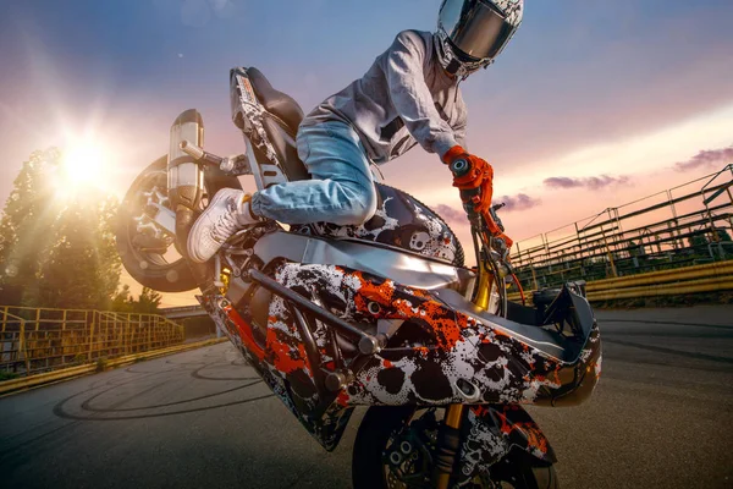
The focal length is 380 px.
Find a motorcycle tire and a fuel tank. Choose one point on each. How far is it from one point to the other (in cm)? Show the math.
Motorcycle tire: pixel (132, 236), depth ≈ 171.6 cm
Fuel tank: pixel (400, 227), depth ≈ 108.0 cm
Gap in the image plane ≈ 114.0 cm
Depth gap = 171.6 - 108.0 = 63.6 cm
Total distance = sqrt(gap in the image plane^2 + depth gap^2) = sqrt(114.0^2 + 63.6^2) = 130.5 cm
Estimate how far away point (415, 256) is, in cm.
103.9
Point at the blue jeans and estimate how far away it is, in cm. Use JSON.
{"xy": [328, 182], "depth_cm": 115.0}
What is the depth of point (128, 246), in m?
1.725
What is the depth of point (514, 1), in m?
1.161
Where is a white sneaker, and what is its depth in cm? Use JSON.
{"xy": [219, 223], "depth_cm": 122.2}
